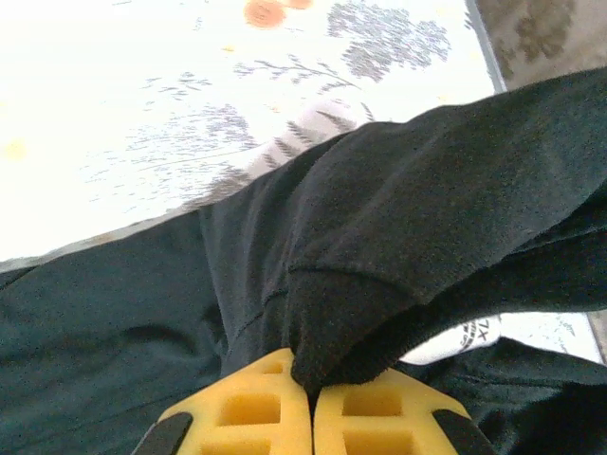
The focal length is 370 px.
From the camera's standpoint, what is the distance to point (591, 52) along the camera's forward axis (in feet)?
1.091

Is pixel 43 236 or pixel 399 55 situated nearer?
pixel 43 236

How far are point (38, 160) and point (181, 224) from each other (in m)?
0.124

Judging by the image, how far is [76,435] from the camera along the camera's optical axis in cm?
25.1

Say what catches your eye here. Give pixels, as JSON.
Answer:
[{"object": "white tag", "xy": [466, 336]}, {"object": "t-shirt", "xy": [398, 237]}]

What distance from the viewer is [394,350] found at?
0.073 m

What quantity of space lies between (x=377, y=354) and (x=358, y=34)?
1.159 ft

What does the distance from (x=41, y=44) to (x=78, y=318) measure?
0.226 m

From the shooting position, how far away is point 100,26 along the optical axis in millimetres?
312

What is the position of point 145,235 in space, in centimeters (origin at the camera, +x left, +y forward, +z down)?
(12.3, 28.2, 0.6)

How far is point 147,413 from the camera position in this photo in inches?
10.25

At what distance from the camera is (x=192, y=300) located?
27.9cm

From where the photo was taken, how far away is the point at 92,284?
0.872 feet

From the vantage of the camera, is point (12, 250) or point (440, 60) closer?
point (12, 250)

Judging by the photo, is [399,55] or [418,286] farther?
[399,55]

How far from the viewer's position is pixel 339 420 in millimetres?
61

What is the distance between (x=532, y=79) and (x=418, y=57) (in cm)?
13.9

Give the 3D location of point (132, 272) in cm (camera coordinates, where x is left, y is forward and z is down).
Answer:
(12.9, 27.3, 3.4)
